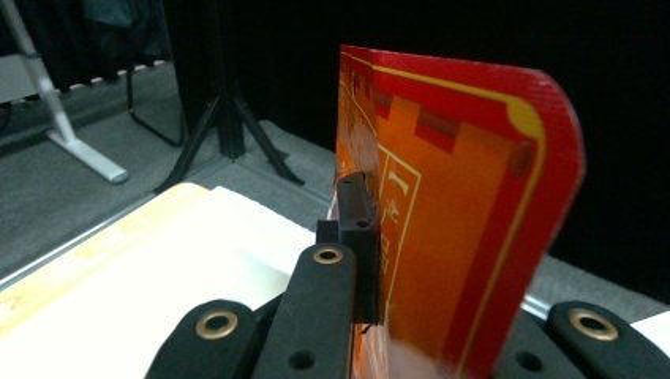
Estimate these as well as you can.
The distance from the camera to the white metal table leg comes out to one hundred forty centimetres.
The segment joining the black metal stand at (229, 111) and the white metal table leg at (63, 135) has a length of seventy-one centimetres.
